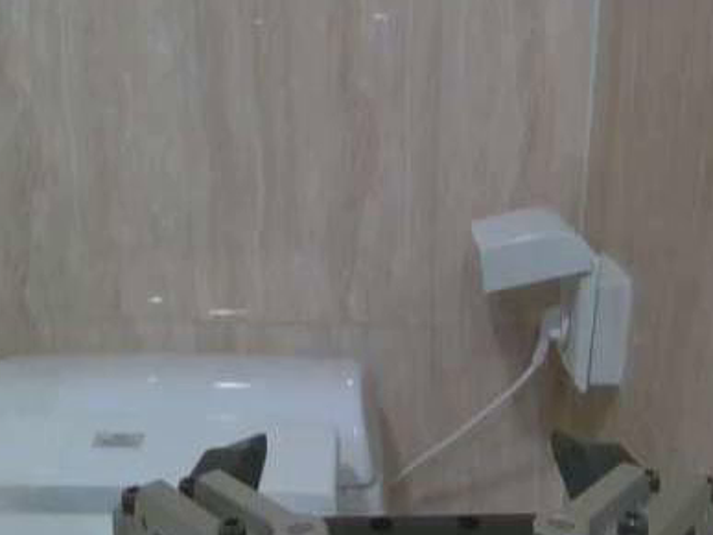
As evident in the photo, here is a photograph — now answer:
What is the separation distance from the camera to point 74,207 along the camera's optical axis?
29.59 inches

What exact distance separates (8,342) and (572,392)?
0.721 metres

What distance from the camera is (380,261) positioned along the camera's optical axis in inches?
29.62

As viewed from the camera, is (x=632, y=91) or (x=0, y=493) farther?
(x=632, y=91)

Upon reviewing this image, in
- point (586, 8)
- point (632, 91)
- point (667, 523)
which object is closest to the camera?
point (667, 523)

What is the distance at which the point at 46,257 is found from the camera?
2.508 ft

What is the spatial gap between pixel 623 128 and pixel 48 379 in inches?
25.03

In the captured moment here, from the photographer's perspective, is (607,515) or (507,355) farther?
(507,355)

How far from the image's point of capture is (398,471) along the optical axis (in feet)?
2.621

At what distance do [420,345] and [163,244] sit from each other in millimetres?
336

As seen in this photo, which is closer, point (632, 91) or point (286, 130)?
point (632, 91)

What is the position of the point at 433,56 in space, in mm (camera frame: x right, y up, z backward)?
(92, 187, -706)

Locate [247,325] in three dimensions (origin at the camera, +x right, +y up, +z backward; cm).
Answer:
(-13.7, -5.5, -77.3)

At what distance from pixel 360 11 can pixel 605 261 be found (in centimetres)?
34.7

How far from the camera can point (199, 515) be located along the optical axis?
14.7cm

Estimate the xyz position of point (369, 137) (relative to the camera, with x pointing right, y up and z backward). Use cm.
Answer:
(1.6, 11.7, -72.5)

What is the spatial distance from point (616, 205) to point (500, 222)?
0.409 feet

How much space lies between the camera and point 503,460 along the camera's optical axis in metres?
0.789

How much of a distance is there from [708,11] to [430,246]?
36.2 cm

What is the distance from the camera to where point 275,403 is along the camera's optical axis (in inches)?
23.31

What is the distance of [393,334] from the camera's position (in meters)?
0.769

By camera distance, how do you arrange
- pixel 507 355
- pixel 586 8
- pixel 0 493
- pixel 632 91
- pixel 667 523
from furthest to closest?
pixel 507 355 → pixel 586 8 → pixel 632 91 → pixel 0 493 → pixel 667 523

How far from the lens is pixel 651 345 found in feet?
1.811
